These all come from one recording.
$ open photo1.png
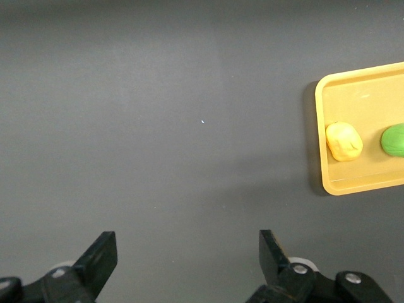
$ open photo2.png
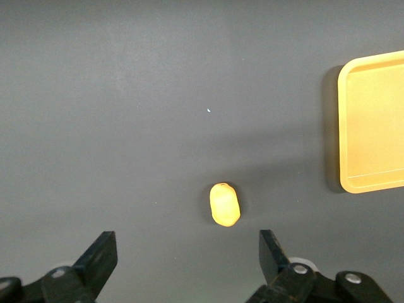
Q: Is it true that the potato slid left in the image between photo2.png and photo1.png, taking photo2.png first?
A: No.
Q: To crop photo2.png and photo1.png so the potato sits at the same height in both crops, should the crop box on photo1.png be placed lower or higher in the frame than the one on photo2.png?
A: Higher.
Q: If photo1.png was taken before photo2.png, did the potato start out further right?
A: Yes.
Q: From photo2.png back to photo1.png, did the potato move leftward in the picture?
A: No.
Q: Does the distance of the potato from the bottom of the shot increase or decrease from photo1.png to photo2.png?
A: Decrease.
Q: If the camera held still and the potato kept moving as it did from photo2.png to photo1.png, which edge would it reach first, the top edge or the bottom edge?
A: The top edge.
